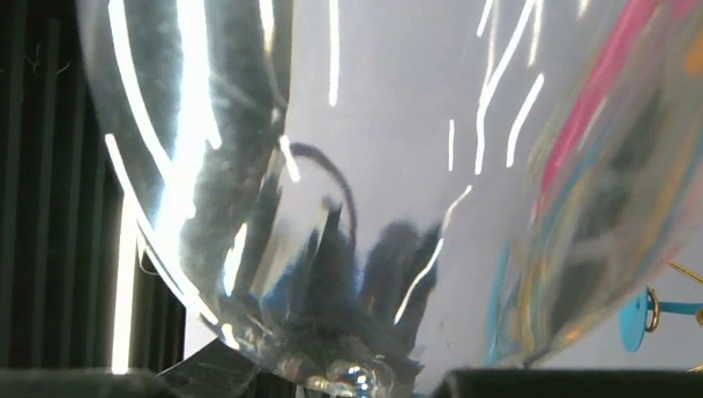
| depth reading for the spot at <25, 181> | 1.71 m |
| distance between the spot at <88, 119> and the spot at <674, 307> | 2.03 m |
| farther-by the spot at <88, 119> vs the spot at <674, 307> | 1.54 m |
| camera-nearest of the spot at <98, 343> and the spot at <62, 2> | The spot at <62, 2> |
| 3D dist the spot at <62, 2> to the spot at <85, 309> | 1.17 m |
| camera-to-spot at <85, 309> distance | 1.99 m |
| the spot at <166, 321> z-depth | 2.43 m |
